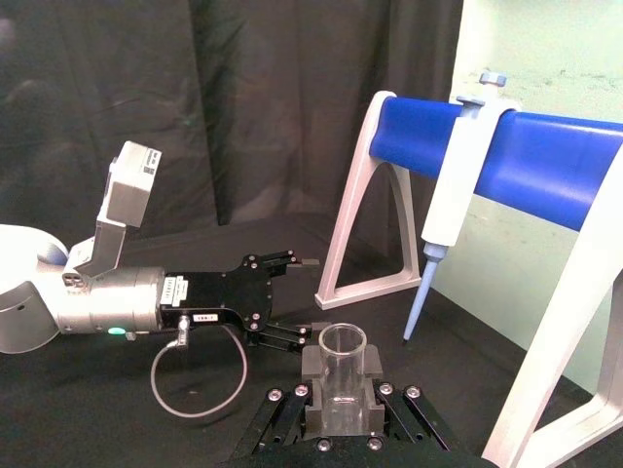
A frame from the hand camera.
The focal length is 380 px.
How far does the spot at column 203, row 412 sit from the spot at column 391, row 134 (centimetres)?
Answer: Estimated: 33.7 centimetres.
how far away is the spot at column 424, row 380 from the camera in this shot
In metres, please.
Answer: Close to 0.404 metres.
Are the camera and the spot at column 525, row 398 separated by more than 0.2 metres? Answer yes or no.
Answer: yes
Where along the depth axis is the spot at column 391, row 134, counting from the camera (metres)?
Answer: The depth is 0.425 metres.
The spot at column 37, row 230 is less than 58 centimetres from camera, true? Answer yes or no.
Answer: yes
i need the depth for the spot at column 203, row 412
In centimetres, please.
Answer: Around 33.2 centimetres.
